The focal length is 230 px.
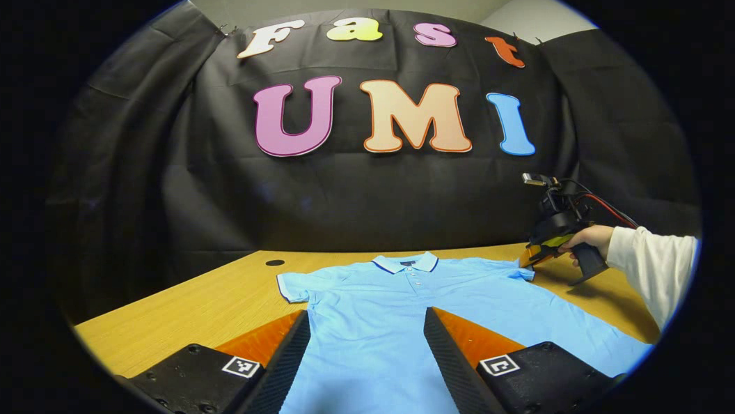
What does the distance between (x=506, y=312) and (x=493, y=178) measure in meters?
0.528

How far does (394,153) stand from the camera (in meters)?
0.630

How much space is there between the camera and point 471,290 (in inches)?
12.76

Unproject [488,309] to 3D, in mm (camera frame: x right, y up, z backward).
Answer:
(173, -161, -249)

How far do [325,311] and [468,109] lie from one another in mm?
756

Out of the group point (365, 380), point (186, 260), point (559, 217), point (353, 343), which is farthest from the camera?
point (186, 260)

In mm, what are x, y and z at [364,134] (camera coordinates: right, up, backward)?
(-9, 245, -628)

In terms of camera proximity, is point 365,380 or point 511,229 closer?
point 365,380

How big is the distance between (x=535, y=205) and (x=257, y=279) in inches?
34.20

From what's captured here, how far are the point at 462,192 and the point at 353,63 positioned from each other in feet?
2.026

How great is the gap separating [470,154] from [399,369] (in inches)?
26.29

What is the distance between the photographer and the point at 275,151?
2.025 feet

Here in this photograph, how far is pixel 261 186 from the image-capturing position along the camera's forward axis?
63.1 centimetres

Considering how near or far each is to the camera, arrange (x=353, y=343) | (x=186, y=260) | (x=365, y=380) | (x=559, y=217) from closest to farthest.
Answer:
(x=365, y=380), (x=353, y=343), (x=559, y=217), (x=186, y=260)

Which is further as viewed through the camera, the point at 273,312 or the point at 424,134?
the point at 424,134

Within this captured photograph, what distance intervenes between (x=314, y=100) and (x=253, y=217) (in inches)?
18.25

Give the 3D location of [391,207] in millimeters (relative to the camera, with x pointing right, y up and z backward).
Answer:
(70, -1, -642)

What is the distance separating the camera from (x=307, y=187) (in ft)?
2.096

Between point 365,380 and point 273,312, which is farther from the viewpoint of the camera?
point 273,312

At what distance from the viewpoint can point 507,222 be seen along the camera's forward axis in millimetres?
638

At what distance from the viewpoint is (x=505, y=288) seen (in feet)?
1.006

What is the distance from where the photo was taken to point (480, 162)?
2.067 ft

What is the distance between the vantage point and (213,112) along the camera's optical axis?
23.50 inches
